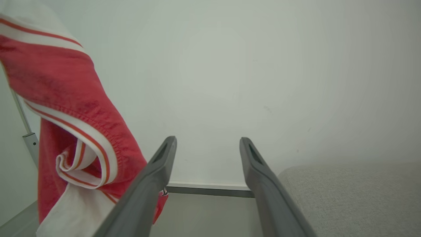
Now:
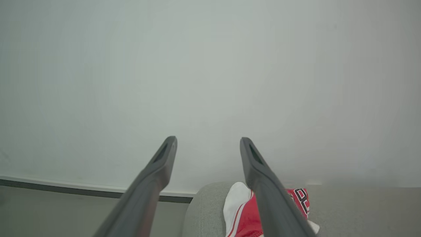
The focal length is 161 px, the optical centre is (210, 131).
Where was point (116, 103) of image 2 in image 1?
[177, 98]
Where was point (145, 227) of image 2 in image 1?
on the gripper
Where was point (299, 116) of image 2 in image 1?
[381, 82]
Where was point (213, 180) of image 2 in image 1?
[280, 170]
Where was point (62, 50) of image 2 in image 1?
[127, 56]
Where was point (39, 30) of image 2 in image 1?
[106, 42]
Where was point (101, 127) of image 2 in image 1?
[164, 124]
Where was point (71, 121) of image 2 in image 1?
[138, 122]
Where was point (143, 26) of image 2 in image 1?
[197, 17]
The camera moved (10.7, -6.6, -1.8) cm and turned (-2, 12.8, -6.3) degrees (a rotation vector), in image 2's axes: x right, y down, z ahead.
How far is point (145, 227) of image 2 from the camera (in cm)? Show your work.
Match in image 1: it moves with the camera, so can't triangulate
Estimated depth ≈ 6.5 cm
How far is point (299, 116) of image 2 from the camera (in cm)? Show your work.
Match in image 1: (381, 82)
Lens distortion: too large to triangulate
Estimated depth ≈ 63.9 cm
